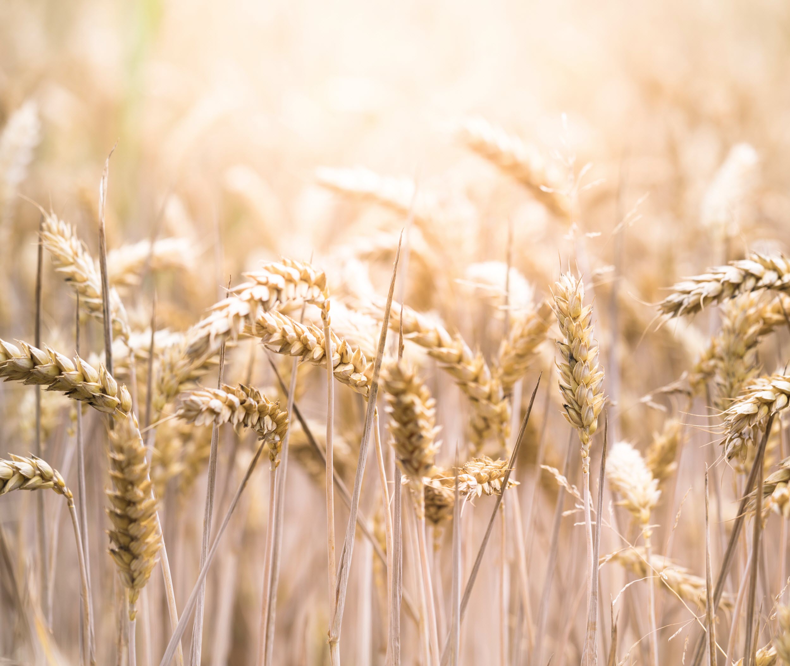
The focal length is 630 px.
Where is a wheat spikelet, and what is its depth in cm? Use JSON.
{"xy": [132, 508], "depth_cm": 24.4}
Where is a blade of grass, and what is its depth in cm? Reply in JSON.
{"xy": [361, 468], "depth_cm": 26.4}
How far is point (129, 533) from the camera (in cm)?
25.0
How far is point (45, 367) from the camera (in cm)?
24.3
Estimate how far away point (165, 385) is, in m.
0.31
